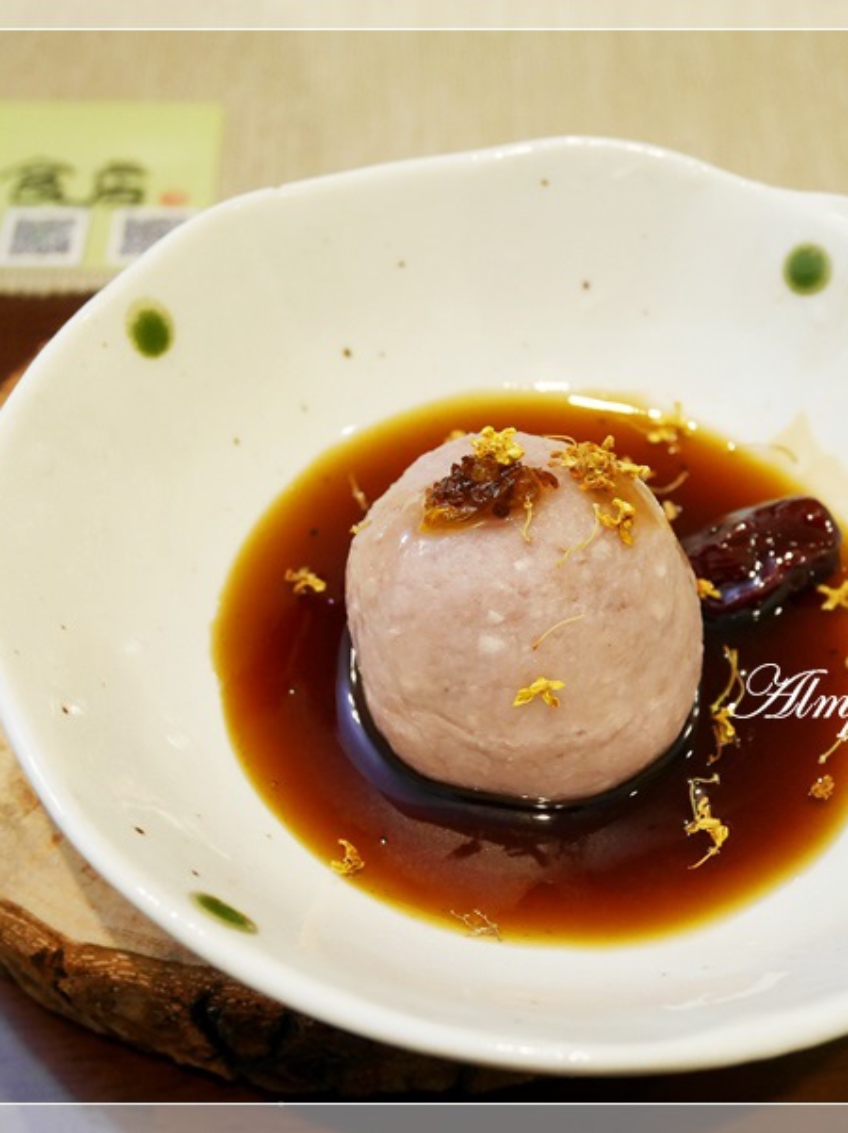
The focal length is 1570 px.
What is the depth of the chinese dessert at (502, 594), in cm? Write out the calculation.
Endpoints: (523, 433), (523, 802)
Actual span ≈ 4.5 cm
Span in pixels = 802 - 433 = 369 px
Distance from the camera = focal length · actual span / span in pixels = 1570 · 4.5 / 369 = 19.1 cm
